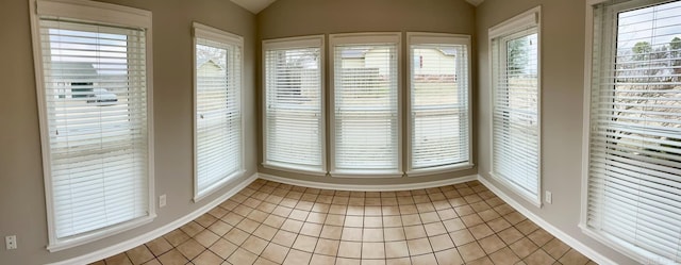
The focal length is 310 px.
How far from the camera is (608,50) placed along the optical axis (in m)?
2.09

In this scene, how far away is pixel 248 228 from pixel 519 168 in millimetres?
2705

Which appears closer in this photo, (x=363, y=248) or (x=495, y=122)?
(x=363, y=248)

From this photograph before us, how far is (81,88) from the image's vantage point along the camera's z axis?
2170mm

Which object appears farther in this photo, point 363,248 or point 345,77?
point 345,77

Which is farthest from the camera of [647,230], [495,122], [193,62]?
[495,122]

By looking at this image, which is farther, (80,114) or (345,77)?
(345,77)

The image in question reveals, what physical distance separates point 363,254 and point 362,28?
246 cm

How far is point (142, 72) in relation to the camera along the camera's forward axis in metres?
2.46

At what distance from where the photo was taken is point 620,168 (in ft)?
6.81

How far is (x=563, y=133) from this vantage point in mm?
2457

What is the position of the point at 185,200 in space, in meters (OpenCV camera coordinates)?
(-1.48, 0.65, 2.94)

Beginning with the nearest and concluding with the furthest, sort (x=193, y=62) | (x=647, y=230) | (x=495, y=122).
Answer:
(x=647, y=230) < (x=193, y=62) < (x=495, y=122)

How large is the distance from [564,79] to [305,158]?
2775 mm

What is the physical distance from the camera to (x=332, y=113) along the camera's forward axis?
374cm

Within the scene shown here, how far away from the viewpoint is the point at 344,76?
3662 mm

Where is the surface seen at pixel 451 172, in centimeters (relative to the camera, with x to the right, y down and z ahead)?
(141, 51, 390)

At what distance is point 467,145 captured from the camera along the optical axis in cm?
391

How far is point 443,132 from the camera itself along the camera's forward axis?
380 centimetres

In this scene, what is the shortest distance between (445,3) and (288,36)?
6.26ft

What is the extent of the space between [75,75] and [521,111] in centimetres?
372

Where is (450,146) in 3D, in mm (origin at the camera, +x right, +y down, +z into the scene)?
(1382, 174, 3861)

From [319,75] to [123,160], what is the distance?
84.5 inches
